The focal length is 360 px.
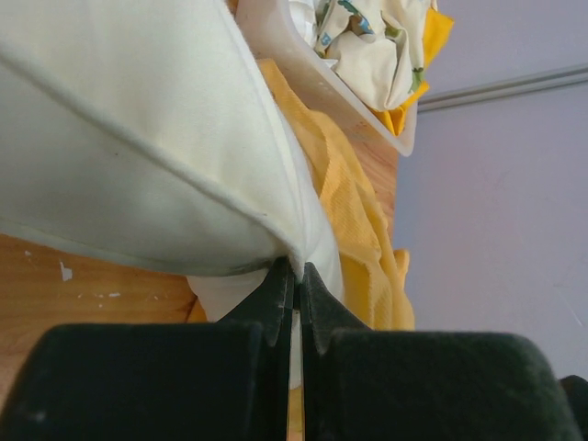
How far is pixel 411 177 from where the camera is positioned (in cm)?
85.1

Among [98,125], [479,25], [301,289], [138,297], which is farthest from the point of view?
[479,25]

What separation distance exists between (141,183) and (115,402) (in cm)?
8.3

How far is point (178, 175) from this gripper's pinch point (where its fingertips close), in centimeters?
6.6

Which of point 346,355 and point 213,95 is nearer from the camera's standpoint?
point 346,355

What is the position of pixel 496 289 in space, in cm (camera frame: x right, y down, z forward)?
(38.9, 13.1, 70.3)

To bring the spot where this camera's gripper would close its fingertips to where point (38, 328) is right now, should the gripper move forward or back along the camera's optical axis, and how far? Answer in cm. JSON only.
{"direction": "forward", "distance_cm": 9.7}

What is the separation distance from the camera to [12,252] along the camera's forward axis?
0.235m

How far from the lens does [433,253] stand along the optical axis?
788 millimetres

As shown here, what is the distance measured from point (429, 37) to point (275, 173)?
453 millimetres

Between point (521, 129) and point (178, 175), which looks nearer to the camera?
point (178, 175)

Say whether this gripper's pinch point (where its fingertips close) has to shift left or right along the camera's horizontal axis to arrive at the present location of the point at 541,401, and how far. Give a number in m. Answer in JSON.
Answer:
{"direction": "right", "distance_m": 0.021}

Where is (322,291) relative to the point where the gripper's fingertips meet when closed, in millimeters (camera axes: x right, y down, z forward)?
(7, 2, -43)

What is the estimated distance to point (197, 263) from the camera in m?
0.138

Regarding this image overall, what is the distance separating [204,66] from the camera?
105 mm

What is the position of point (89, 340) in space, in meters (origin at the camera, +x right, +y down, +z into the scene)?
(-0.019, 0.011, 0.033)

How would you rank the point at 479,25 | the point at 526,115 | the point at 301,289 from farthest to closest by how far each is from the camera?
the point at 526,115 → the point at 479,25 → the point at 301,289

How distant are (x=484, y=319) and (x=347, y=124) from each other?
0.485 m

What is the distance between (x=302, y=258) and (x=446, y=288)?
2.319ft

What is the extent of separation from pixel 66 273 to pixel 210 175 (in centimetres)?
21.8

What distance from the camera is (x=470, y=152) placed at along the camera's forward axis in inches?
30.79

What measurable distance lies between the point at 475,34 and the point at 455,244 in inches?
15.94

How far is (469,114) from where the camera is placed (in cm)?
80.1

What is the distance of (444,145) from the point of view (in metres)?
0.820

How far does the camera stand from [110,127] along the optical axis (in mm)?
90

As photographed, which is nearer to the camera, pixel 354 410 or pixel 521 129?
pixel 354 410

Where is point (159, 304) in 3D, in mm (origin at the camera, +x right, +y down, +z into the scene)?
(-127, 73, 323)
